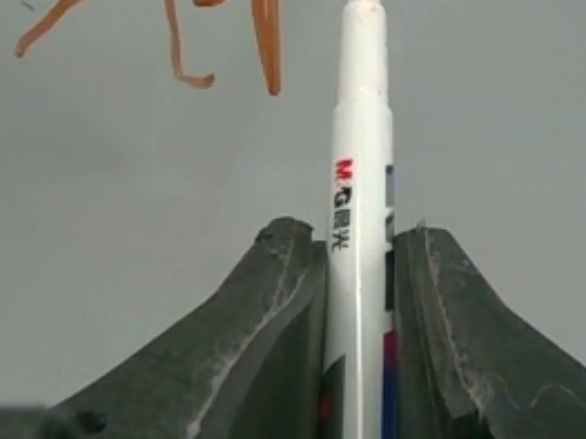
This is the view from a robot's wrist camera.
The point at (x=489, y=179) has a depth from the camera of 22.2 centimeters.
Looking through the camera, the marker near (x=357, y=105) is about 14.9 centimeters away.
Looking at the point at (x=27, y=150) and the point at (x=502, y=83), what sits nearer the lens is the point at (x=502, y=83).
